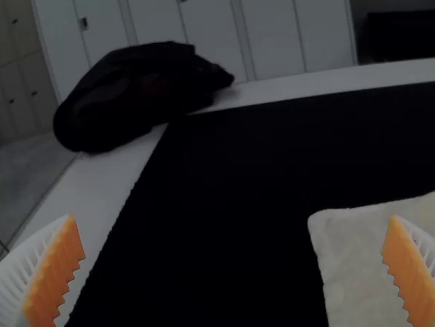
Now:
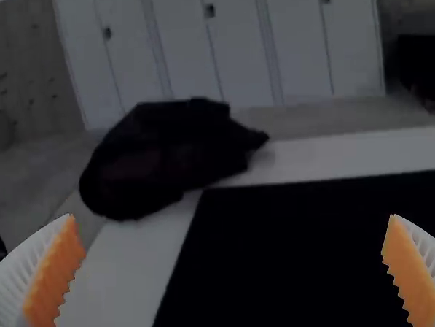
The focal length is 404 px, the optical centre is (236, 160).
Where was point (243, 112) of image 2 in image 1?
hidden
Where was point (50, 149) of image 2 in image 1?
[32, 149]
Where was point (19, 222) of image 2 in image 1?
[2, 215]
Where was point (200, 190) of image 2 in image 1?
[168, 122]
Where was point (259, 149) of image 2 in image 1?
[224, 89]
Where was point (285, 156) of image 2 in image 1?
[250, 91]
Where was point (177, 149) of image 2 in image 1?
[143, 78]
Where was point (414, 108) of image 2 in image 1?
hidden
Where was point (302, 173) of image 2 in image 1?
[265, 99]
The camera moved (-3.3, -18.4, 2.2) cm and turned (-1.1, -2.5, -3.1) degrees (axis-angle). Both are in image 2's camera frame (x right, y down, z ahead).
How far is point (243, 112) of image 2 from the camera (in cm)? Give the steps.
Same point in image 1: hidden, so can't triangulate
Depth ≈ 347.7 cm
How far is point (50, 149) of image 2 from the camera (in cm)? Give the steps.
Same point in image 1: (32, 149)
Lens distortion: too large to triangulate
Depth ≈ 363.5 cm
